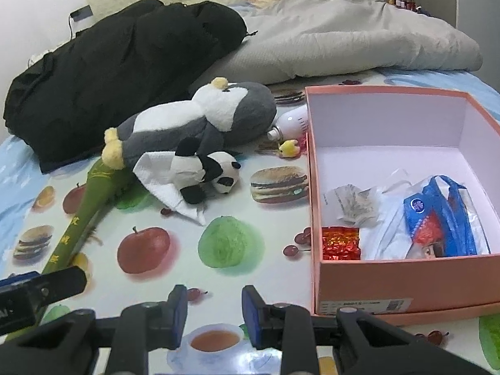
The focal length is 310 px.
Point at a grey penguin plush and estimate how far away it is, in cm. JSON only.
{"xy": [224, 114], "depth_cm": 49.3}
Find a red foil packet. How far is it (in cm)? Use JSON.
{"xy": [338, 242], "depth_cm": 34.4}
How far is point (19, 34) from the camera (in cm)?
146.0
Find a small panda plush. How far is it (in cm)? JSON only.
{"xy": [218, 168], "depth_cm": 45.4}
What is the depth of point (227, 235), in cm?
42.6
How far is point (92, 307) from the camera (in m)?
0.39
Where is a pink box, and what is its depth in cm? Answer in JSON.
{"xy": [366, 131], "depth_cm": 46.6}
